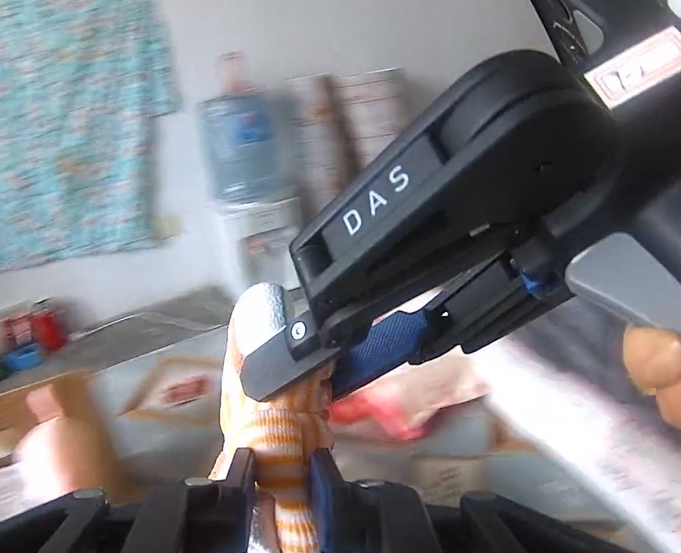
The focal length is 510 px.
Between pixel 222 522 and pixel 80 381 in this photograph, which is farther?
pixel 80 381

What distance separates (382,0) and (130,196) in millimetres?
1345

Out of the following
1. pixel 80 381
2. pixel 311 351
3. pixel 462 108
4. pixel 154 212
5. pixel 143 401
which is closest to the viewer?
pixel 462 108

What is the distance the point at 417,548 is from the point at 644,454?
36.4cm

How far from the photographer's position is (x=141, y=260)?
6.138 ft

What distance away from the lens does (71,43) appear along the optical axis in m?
1.49

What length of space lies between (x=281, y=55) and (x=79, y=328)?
1.34 meters

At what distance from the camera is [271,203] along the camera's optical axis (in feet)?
5.84

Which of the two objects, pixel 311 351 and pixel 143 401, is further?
pixel 143 401

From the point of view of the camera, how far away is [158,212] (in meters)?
1.85

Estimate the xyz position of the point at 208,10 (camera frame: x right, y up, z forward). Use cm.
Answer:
(-46.0, 101.8, 168.6)

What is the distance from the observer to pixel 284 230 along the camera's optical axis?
1.86 metres

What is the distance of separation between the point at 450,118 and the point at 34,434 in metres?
0.41

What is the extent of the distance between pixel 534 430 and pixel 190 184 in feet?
5.55

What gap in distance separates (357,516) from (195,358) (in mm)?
564

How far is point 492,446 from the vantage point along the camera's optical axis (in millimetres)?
427

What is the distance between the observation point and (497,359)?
0.48 meters

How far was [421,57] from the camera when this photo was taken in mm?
2139

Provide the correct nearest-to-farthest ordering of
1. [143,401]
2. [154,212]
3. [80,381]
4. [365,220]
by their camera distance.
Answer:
[365,220] → [80,381] → [143,401] → [154,212]

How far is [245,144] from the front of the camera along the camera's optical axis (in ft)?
5.56

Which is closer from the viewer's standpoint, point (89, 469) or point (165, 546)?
point (165, 546)

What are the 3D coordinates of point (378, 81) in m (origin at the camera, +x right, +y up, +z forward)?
(0.162, 0.760, 1.876)

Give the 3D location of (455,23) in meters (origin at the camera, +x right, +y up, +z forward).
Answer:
(0.570, 1.210, 2.171)
